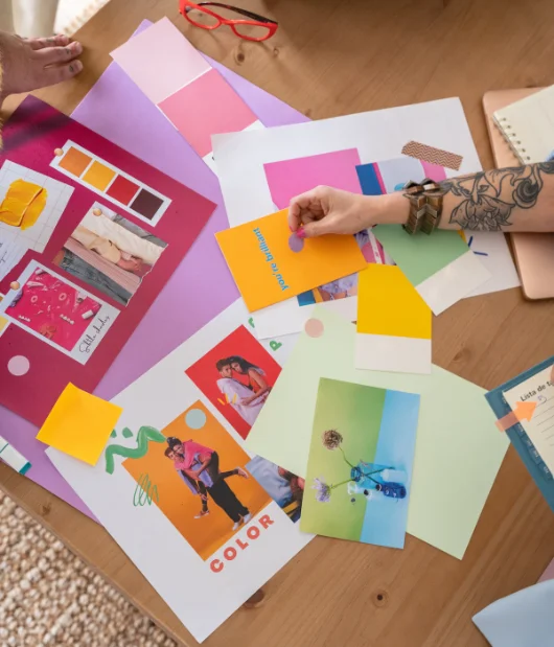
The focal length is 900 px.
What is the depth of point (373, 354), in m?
0.82
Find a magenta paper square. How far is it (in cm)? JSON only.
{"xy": [313, 175], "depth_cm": 87.3}
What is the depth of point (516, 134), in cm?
87.7
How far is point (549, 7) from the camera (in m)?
0.91
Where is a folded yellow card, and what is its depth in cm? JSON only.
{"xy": [283, 259], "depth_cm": 84.9}
